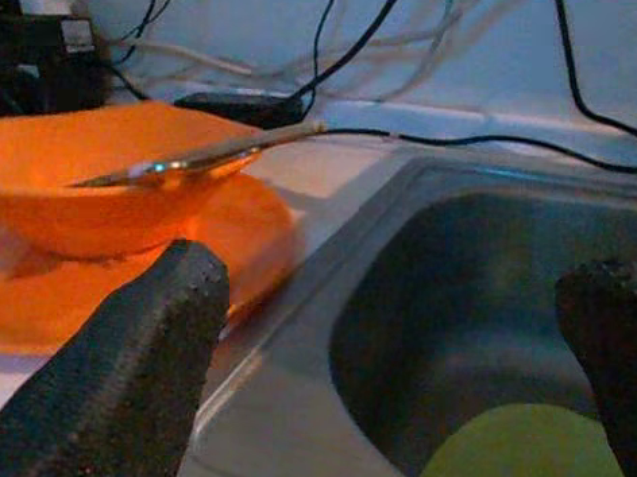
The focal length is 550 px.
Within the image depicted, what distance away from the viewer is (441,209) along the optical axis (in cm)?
43.1

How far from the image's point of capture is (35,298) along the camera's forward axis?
0.899ft

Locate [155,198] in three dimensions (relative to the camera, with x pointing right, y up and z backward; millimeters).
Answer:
(-77, 19, -267)

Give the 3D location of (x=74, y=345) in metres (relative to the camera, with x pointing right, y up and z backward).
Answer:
(-0.030, -0.013, -0.069)

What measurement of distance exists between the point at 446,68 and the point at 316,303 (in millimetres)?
344

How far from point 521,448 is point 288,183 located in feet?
0.902

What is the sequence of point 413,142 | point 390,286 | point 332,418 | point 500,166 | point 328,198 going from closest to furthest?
point 332,418
point 390,286
point 328,198
point 500,166
point 413,142

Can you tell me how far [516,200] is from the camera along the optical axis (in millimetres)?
448

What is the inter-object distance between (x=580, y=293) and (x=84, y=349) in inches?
3.08

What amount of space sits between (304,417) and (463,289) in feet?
0.937

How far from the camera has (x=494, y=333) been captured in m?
0.478

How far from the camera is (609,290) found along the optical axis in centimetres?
8.4

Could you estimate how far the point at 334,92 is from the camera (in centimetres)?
58.6

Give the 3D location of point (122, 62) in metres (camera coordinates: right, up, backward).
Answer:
(-0.239, 0.216, -0.683)

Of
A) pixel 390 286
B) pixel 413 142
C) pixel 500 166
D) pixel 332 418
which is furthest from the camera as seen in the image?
pixel 413 142

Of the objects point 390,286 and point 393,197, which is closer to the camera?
point 390,286

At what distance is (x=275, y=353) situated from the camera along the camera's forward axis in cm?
24.2

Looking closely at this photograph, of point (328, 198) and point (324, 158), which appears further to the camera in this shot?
point (324, 158)

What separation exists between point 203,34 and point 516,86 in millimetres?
350

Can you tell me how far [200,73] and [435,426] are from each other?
0.466m

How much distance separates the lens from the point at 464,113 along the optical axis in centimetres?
53.9

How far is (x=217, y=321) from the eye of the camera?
9.6 centimetres

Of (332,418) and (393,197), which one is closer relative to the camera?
(332,418)
